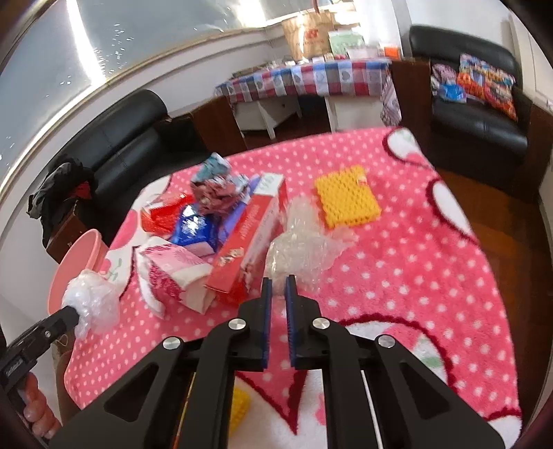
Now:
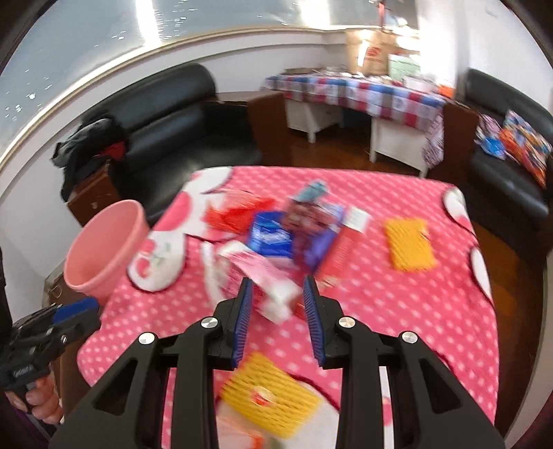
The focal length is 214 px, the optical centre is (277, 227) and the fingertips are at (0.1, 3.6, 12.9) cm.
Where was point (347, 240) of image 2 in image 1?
[256, 207]
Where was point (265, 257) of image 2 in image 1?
[184, 246]
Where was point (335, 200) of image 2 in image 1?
[253, 173]
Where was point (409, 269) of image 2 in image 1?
[347, 224]
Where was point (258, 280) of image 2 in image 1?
[167, 269]
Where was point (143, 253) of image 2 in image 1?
[101, 273]
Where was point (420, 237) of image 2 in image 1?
[358, 186]
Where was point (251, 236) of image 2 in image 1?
[174, 231]
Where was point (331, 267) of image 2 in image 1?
[237, 240]
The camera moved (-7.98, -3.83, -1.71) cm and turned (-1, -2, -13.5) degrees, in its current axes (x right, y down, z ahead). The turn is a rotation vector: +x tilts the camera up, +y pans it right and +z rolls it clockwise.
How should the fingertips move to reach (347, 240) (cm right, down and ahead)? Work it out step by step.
Same point in image 1: (256, 207)
Lens distortion: small
Without the rotation = (256, 207) rotated by (1, 2, 13.5) degrees = (269, 200)
Shift in x = 269 - 347 = -78 px
Pixels from centre = 269 - 277 = -8 px
Depth = (focal length · move right - pixels from centre · move ahead) / shift = (214 · (-7.98) - (-8) · (-1.71)) / (-78) = (-1707.72 - 13.68) / (-78) = -1721.4 / (-78) = 22.1 cm
Right of the camera ≈ 7.6 cm
Down from the camera ≈ 1.3 cm
Offset = (right, down, depth) - fingertips = (7.6, 1.3, 22.1) - (0.1, 3.6, 12.9) = (7.5, -2.3, 9.2) cm
If I closed now, would that point be between the fingertips? no
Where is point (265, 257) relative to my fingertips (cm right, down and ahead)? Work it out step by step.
Same point in image 1: (184, 246)
Lens distortion: too large to triangulate
Estimated depth ≈ 23.5 cm
Right of the camera = (x - centre x) · depth / focal length = (265 - 277) · 23.5 / 214 = -1.3 cm
Down from the camera = (y - centre y) · depth / focal length = (257 - 227) · 23.5 / 214 = 3.3 cm
Offset = (right, down, depth) - fingertips = (-1.3, 3.3, 23.5) - (0.1, 3.6, 12.9) = (-1.4, -0.3, 10.6) cm
If I closed now, would that point be between the fingertips? no
